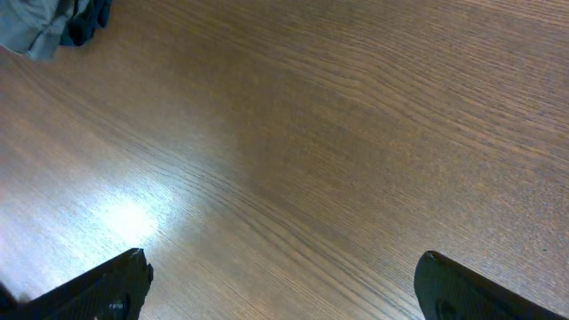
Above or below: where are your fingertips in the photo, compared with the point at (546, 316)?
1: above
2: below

1

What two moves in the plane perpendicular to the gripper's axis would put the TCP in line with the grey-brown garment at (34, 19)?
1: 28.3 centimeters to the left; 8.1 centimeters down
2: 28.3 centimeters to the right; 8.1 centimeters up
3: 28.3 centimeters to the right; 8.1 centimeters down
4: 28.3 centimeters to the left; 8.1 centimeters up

4

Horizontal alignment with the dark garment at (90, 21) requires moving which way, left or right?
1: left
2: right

1

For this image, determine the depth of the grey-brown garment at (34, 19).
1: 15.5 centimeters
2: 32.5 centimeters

2

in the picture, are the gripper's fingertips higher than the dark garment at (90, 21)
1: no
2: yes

1

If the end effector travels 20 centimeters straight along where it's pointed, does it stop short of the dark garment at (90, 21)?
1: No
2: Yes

2

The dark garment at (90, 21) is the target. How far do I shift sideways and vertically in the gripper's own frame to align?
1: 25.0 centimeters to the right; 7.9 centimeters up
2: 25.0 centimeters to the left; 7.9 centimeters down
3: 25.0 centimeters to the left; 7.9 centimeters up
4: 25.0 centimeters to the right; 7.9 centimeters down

3

